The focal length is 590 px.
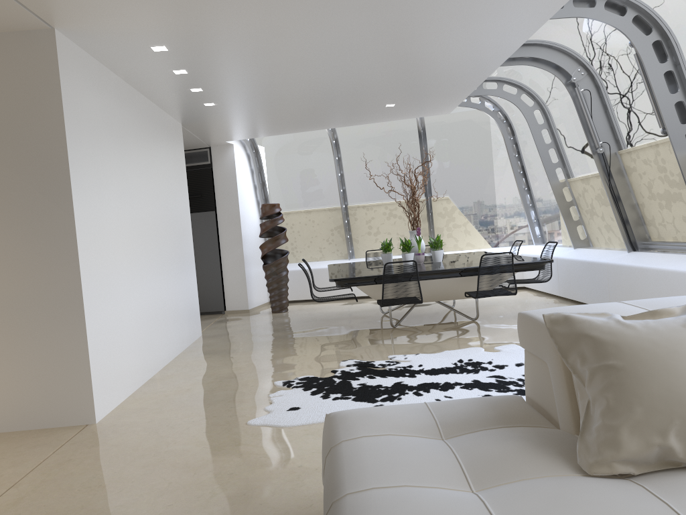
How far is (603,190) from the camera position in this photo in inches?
301

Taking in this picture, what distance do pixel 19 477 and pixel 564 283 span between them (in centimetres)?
714

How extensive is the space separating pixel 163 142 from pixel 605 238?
19.4ft

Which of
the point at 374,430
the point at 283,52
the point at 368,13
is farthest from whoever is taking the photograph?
the point at 283,52

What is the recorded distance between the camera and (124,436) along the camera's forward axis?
4.06 meters

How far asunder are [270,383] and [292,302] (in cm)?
620

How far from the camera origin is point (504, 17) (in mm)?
4886

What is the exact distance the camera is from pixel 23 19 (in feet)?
13.4

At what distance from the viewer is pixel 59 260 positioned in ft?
14.3

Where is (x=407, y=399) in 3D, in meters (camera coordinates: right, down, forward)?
(0.47, 1.03, 4.31)

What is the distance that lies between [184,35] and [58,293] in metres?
2.20

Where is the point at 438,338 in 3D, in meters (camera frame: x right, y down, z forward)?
(1.05, 0.89, 6.53)

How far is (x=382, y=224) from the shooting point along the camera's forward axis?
10983 millimetres

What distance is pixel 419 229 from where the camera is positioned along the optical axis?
783cm

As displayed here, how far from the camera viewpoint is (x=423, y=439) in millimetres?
2233

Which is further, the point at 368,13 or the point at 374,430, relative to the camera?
the point at 368,13

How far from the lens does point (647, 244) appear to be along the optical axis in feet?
22.7

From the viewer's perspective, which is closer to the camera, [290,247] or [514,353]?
[514,353]

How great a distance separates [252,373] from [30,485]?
246cm

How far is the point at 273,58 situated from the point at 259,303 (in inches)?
238

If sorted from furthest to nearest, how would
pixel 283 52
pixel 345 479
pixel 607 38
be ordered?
pixel 607 38 → pixel 283 52 → pixel 345 479

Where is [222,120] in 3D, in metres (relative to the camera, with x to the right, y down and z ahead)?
(-1.64, -1.86, 8.07)
